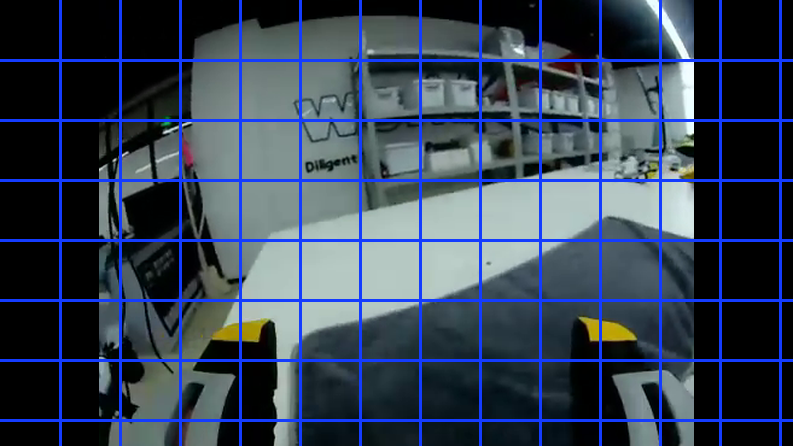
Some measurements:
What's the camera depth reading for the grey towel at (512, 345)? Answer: The depth of the grey towel at (512, 345) is 0.24 m.
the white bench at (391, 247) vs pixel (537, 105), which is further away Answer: Between the white bench at (391, 247) and pixel (537, 105), the more distant from the lens is pixel (537, 105).
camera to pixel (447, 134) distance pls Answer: From the viewpoint of this photo, pixel (447, 134) is 2.79 m away.
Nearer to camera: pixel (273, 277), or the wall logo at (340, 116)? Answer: Of the two, pixel (273, 277) and the wall logo at (340, 116), the one nearest the camera is pixel (273, 277).
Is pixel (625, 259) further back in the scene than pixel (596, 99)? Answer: No.
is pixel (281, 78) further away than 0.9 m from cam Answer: Yes.
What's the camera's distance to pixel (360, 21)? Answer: By my estimate, pixel (360, 21) is 2.19 m from the camera.
